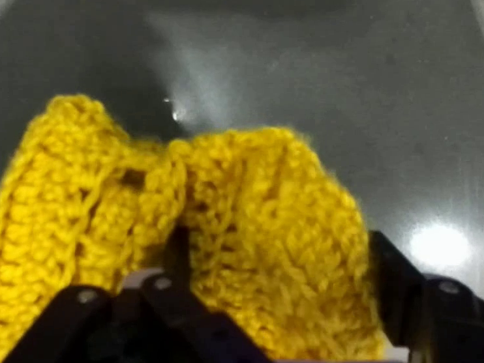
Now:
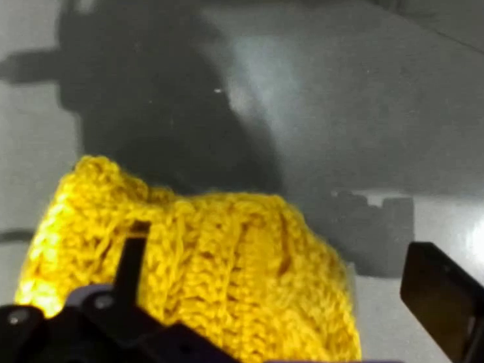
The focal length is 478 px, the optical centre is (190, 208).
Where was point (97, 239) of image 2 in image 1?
[84, 191]
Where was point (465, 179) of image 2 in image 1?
[476, 134]
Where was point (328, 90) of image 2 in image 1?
[330, 35]
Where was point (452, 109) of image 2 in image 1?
[460, 59]
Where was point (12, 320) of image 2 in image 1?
on the gripper
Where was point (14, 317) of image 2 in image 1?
on the gripper
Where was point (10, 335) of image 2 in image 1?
on the gripper
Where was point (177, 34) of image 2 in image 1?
out of view
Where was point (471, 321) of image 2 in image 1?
on the gripper
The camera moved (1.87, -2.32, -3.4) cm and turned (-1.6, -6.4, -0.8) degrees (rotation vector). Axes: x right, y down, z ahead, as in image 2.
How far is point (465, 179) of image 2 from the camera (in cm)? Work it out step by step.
Same point in image 1: (476, 134)
Lens distortion: small
Without the rotation = (476, 134) rotated by (1.6, 6.4, 0.8) degrees = (557, 119)
Disparity in x = 557 - 465 = 92 px
Pixels from centre = 557 - 190 = 367 px
Depth = (focal length · move right - pixels from centre · move ahead) / disparity = (478 · 1.87 - 367 · (-3.4)) / 92 = (893.86 - (-1247.8)) / 92 = 2141.66 / 92 = 23.3 cm
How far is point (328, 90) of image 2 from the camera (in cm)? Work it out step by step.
Same point in image 1: (330, 35)
Lens distortion: small
Without the rotation = (330, 35) rotated by (1.6, 6.4, 0.8) degrees = (395, 15)
Disparity in y = 15 - 90 = -75 px
Pixels from centre = 15 - 208 = -193 px
Depth = (focal length · move down - pixels from centre · move ahead) / disparity = (478 · (-2.32) - (-193) · (-3.4)) / (-75) = (-1108.96 - 656.2) / (-75) = -1765.16 / (-75) = 23.5 cm
